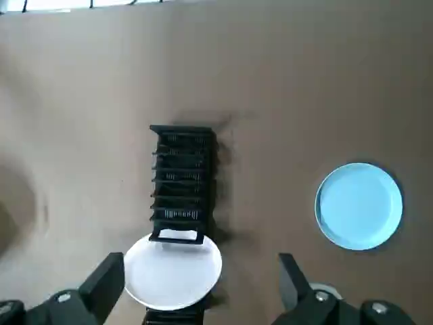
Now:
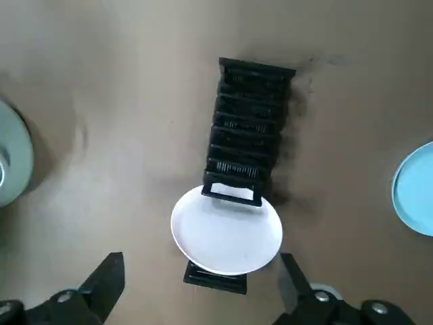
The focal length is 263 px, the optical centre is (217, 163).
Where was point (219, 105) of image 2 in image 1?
[159, 162]
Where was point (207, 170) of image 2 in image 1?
[153, 218]
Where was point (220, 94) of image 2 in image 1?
[158, 153]
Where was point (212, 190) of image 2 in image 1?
[160, 236]
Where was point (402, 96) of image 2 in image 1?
[305, 137]
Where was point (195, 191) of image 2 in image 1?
[145, 239]
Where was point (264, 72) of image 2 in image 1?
[189, 132]
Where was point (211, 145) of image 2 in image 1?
[156, 196]
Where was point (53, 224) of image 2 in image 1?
[14, 293]
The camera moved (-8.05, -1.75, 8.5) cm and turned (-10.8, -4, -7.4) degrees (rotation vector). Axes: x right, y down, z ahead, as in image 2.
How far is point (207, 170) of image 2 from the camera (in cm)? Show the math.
Match in image 1: (153, 218)
Lens distortion: small
With the camera's turn undone = (153, 218) rotated by (10.8, 4, 7.4) degrees = (170, 160)
Shift in x = 170 - 207 = -37 px
Pixels from centre = 170 - 217 = -47 px
Depth = (focal length * move right - pixels from centre * move ahead) / shift = (263 * (-8.05) - (-47) * 8.5) / (-37) = (-2117.15 - (-399.5)) / (-37) = -1717.65 / (-37) = 46.4 cm
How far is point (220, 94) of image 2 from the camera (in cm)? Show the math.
Match in image 1: (158, 153)
Lens distortion: small
With the camera's turn undone = (158, 153) rotated by (10.8, 4, 7.4) degrees = (181, 96)
Shift in x = 181 - 220 = -39 px
Pixels from centre = 181 - 217 = -36 px
Depth = (focal length * move right - pixels from centre * move ahead) / shift = (263 * (-8.05) - (-36) * 8.5) / (-39) = (-2117.15 - (-306)) / (-39) = -1811.15 / (-39) = 46.4 cm
